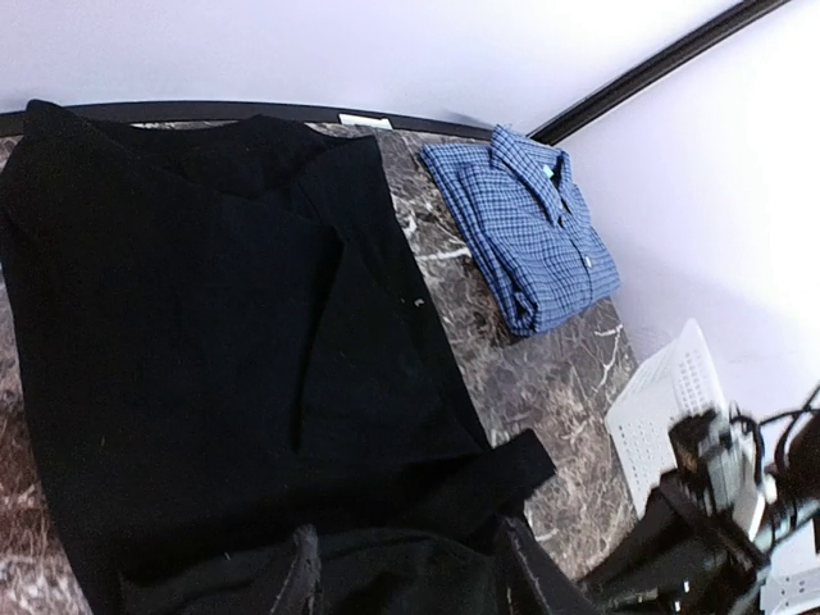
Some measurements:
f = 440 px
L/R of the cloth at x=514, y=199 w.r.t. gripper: right
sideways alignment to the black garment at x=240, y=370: left: 7.9 cm
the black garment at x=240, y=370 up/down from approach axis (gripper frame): down: 2.2 cm
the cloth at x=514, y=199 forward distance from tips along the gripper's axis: 37.9 cm
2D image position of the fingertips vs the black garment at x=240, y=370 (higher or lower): lower
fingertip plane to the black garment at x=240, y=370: 10.8 cm
